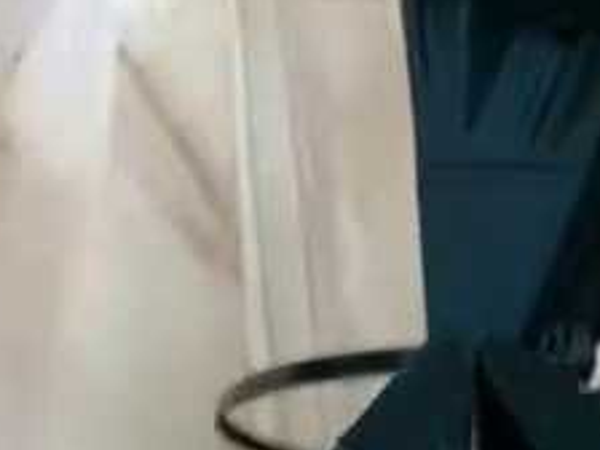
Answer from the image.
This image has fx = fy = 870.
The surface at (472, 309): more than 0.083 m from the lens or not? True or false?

true

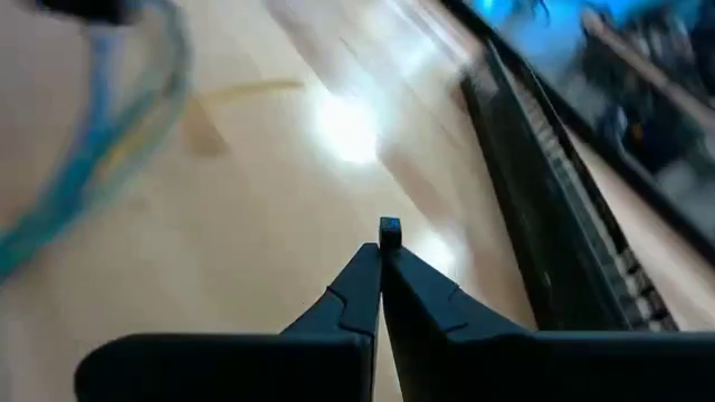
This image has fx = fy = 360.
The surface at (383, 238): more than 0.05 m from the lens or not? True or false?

true

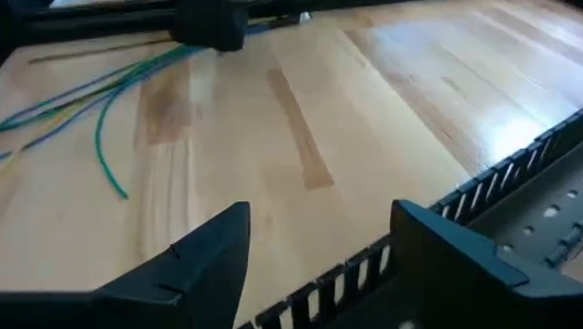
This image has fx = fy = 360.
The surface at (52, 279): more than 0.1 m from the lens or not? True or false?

true

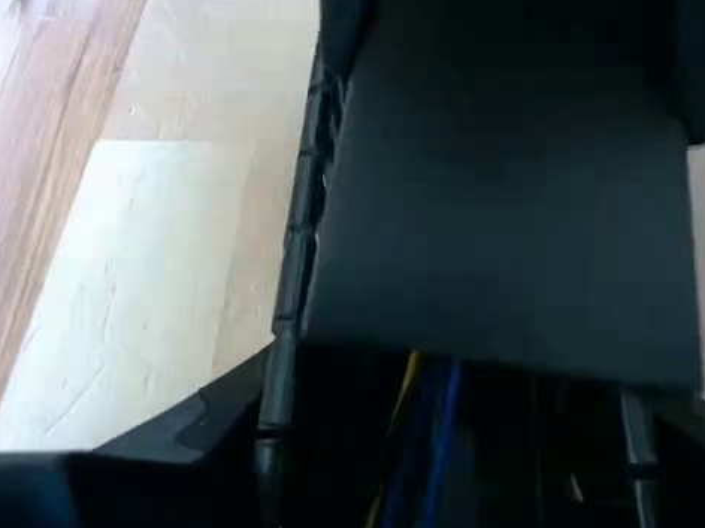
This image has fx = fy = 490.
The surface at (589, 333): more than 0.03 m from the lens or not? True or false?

true

